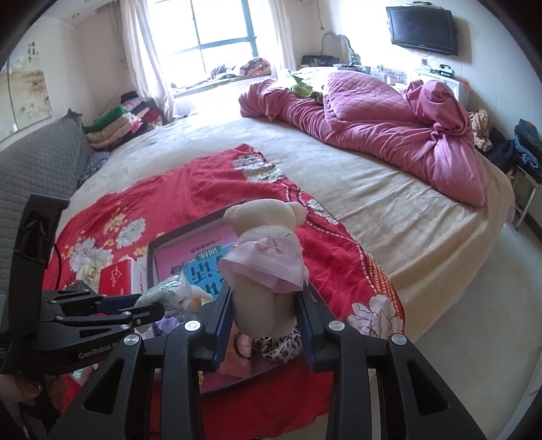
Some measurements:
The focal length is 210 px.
Point (443, 223) sits deeper in the scene than the plush doll at pixel (263, 271), by 226mm.
Comparing the bed at pixel (339, 190) with point (383, 87), the object at greater depth is point (383, 87).
Weighing point (341, 339) against point (151, 95) for camera distance, the nearer is point (341, 339).
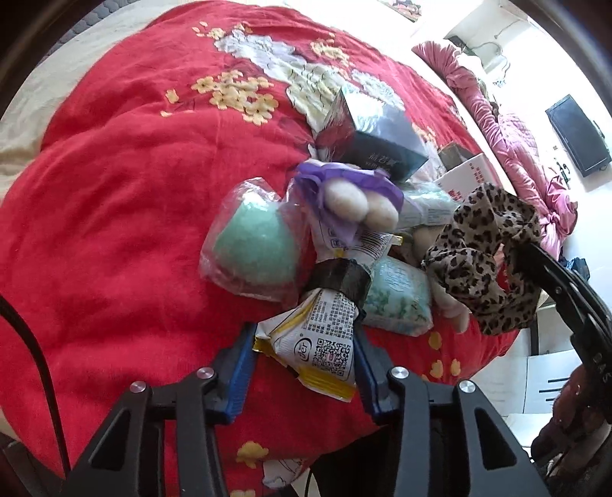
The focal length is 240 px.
The tissue pack at pixel (398, 298) sits deeper in the scene than point (258, 427), by 42mm.
Comparing the red floral quilt at pixel (134, 191) with point (181, 94), the object at greater depth is point (181, 94).
Weighing point (397, 440) against point (354, 288) for camera distance, the nearer is point (397, 440).
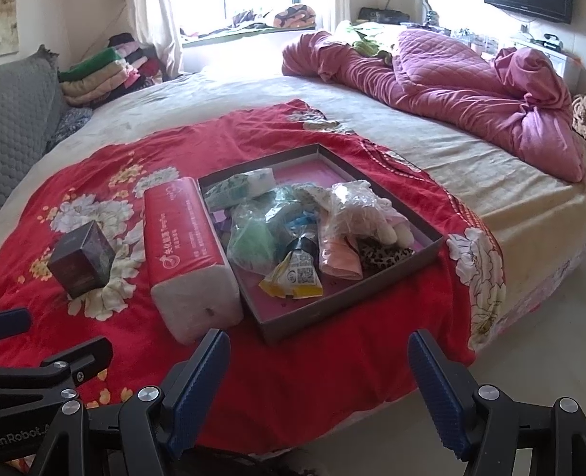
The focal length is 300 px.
The cream bedsheet at pixel (496, 176) sits deeper in the scene than the yellow-edged sachet at pixel (297, 279), by 184mm.
Comparing the pink cloth roll at pixel (340, 260) with point (465, 180), the object at greater depth is point (465, 180).
Weighing point (408, 89) against the shallow grey tray at pixel (327, 307) for camera distance, the nearer is the shallow grey tray at pixel (327, 307).
